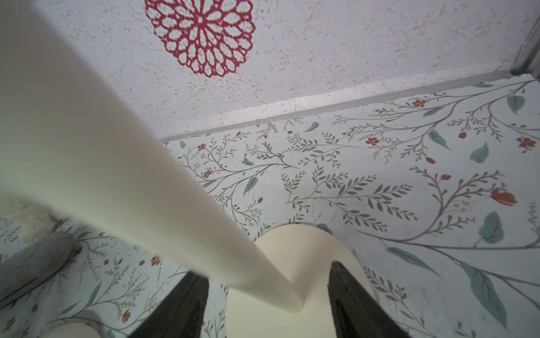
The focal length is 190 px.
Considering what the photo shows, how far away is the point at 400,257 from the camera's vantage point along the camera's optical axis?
17.6 cm

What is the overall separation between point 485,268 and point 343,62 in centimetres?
29.5

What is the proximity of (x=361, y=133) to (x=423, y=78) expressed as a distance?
0.523 ft

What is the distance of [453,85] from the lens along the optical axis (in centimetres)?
28.2

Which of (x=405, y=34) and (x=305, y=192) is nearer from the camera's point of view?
(x=305, y=192)

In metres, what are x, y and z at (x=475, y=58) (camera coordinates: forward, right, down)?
(0.290, 0.320, -0.153)

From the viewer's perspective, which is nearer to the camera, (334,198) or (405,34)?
(334,198)

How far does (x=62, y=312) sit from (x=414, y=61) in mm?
618

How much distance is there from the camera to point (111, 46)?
34.2 cm

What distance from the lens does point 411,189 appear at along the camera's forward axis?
0.686ft

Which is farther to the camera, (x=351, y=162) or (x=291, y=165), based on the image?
(x=291, y=165)

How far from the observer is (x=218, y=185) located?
0.30 meters

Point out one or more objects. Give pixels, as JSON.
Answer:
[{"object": "pole", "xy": [146, 190]}]

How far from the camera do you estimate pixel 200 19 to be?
0.29 metres

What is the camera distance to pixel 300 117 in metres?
0.34

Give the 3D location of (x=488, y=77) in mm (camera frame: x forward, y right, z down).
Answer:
(284, 332, -124)

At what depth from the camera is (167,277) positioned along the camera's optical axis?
0.24 m

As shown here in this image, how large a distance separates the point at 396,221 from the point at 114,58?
0.52 m
